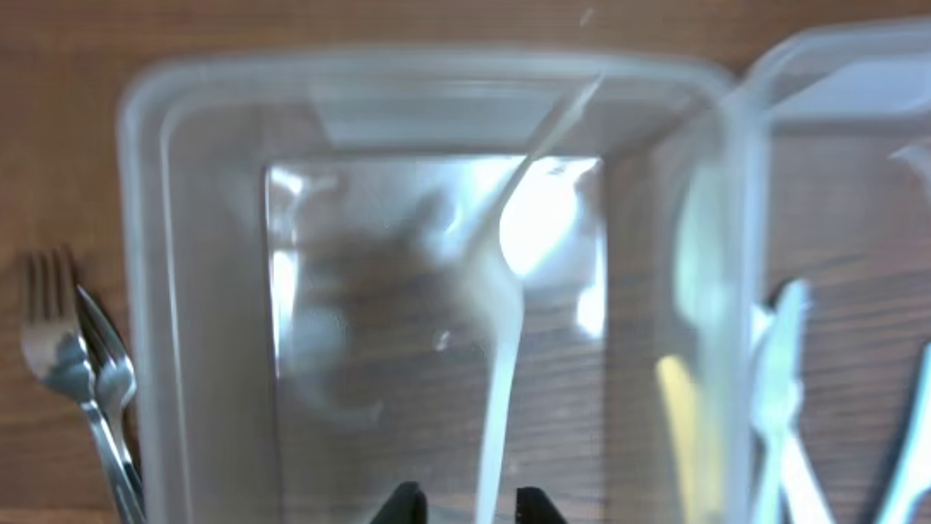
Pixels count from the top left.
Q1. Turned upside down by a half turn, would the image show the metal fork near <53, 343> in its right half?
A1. yes

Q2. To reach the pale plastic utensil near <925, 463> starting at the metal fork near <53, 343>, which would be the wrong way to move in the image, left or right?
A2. left

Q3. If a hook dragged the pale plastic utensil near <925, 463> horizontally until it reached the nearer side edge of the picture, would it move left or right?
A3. right

